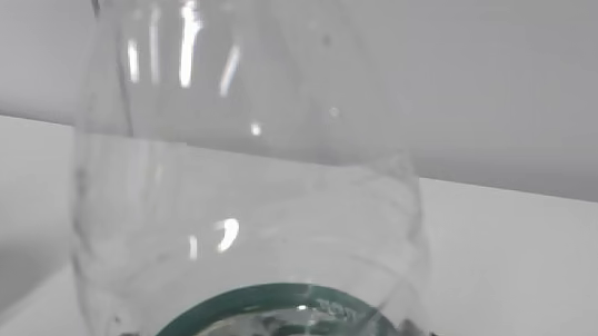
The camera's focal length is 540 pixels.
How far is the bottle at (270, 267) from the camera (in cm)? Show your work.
Physical span ≈ 19.2 cm
Edge pixels: (75, 267), (426, 267)
Apparent span = 426 - 75 = 351 px
Depth = focal length * physical span / apparent span = 540 * 19.2 / 351 = 29.5 cm
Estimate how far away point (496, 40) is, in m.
0.308
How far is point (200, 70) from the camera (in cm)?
42.0
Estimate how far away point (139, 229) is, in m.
0.341
